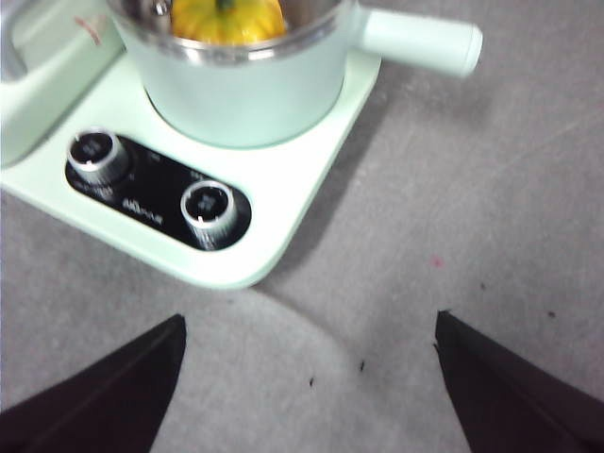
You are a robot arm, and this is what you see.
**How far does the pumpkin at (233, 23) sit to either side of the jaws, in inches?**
2.0 inches to the left.

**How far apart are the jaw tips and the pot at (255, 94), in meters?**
0.174 meters.

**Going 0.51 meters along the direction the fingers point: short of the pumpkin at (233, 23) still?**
No.

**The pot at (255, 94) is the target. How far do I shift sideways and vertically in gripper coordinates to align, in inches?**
1.3 inches to the left and 2.1 inches up.

